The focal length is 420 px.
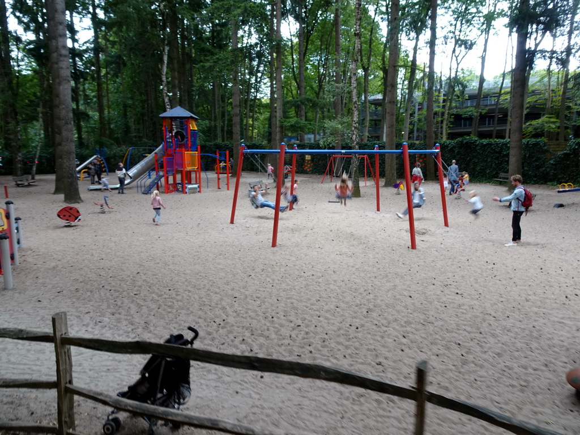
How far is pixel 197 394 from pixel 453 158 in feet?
86.9

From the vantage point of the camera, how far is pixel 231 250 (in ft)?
32.7

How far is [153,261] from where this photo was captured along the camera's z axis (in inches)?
352

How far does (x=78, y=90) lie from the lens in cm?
3600

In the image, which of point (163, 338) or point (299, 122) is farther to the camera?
point (299, 122)

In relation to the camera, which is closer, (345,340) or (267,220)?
(345,340)

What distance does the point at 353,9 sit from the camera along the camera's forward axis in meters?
34.0

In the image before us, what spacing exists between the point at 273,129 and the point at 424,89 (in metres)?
12.2

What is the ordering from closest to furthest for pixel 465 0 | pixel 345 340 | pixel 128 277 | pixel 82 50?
pixel 345 340, pixel 128 277, pixel 465 0, pixel 82 50

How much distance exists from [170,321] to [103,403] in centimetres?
280

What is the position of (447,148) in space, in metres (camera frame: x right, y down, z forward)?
(10.41, -4.58, 27.42)

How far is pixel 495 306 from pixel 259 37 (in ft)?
79.8

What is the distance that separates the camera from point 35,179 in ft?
92.4

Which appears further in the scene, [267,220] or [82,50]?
[82,50]

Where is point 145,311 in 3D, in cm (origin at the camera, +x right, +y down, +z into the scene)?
(-219, 142, 629)

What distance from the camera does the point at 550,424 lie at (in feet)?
12.0

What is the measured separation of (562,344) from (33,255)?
1021cm

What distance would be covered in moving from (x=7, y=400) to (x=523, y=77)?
2100 centimetres

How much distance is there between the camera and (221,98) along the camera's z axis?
159ft

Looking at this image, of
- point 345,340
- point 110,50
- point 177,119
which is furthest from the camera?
point 110,50

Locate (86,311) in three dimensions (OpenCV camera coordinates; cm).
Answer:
(-309, 142, 631)

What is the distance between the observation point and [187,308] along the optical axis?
6.36 meters

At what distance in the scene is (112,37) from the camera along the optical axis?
39.3 m
